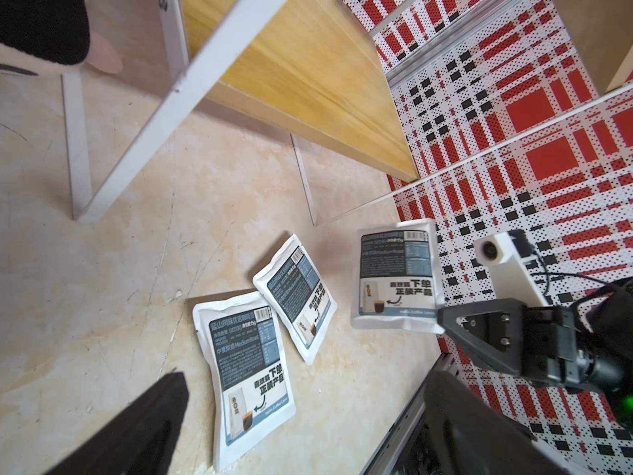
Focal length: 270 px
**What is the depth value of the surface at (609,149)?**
55.0 cm

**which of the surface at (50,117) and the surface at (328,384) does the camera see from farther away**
the surface at (328,384)

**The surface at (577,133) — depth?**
57.6 cm

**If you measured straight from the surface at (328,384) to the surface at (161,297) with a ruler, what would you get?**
22.6 cm

